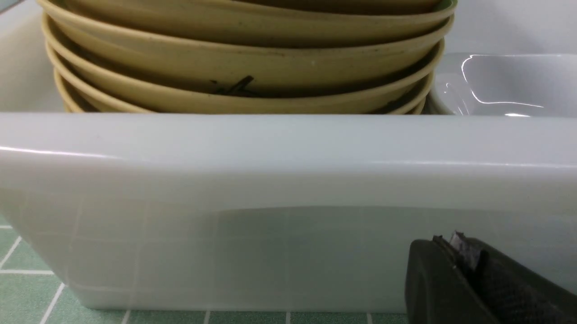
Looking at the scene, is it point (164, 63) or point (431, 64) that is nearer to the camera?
point (164, 63)

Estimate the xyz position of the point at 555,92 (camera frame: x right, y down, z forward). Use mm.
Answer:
(174, -49, 268)

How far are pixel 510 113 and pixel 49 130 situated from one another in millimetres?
261

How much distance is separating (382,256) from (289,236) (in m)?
0.046

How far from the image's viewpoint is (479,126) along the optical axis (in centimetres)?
14.4

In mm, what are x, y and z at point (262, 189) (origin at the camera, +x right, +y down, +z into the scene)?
(-10, 8, 138)

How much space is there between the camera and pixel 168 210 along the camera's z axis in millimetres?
163

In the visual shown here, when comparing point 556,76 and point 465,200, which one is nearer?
point 465,200

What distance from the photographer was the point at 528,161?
0.440ft

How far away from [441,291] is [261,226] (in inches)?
3.62

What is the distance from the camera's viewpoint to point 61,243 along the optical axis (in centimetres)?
18.7

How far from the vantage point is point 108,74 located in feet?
0.536

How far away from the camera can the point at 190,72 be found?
0.514ft

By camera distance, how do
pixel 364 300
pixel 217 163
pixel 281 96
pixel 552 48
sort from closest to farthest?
pixel 217 163, pixel 281 96, pixel 364 300, pixel 552 48

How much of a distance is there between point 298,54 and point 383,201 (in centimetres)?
6.2

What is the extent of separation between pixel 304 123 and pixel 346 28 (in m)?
0.038

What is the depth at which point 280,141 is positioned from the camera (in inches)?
5.51

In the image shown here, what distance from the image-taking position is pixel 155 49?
15.1 cm

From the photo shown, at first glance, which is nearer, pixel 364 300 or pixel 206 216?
pixel 206 216

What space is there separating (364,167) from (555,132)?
6.9 centimetres

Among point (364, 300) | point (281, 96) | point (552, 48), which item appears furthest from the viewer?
point (552, 48)

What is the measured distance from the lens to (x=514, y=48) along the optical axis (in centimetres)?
38.1

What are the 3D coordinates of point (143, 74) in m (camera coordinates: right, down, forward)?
(-0.059, -0.037, 0.164)
